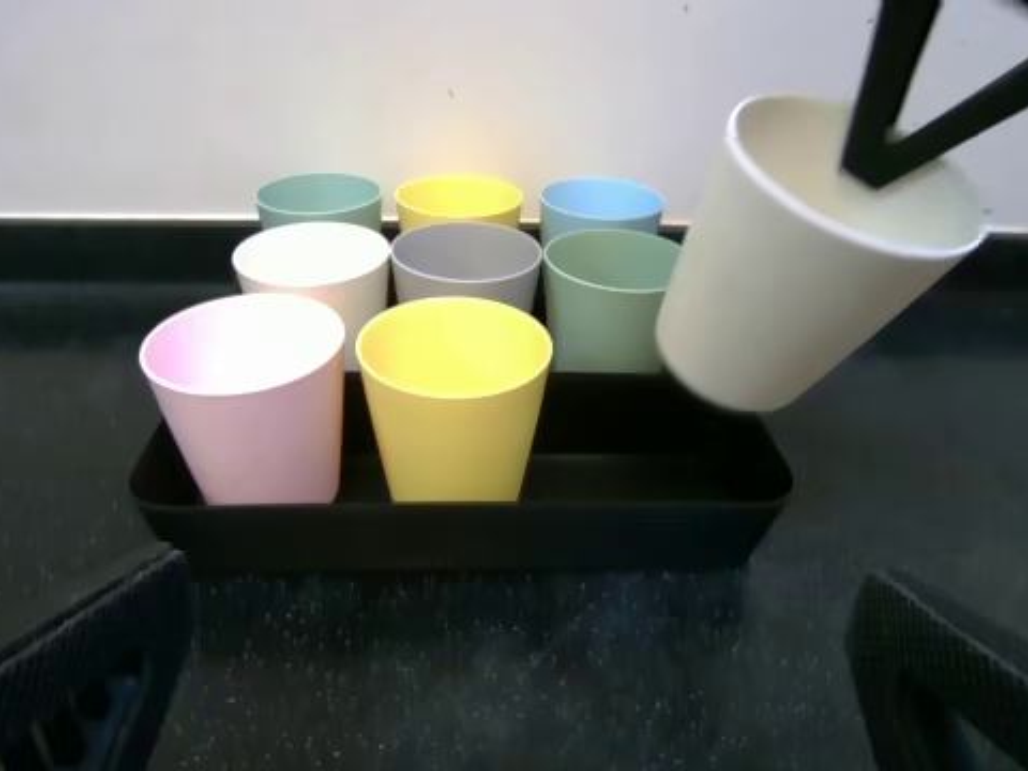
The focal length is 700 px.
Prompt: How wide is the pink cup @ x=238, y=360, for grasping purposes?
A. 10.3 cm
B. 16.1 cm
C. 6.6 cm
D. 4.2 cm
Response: C

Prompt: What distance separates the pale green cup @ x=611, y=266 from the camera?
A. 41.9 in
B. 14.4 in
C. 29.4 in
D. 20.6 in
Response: B

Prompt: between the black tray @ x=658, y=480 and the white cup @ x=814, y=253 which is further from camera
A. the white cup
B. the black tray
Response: B

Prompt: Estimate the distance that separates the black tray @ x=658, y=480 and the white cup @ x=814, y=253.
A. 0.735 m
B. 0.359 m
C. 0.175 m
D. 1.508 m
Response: C

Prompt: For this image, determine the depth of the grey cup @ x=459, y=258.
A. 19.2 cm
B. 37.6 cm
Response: B

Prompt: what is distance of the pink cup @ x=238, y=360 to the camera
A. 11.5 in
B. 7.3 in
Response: A

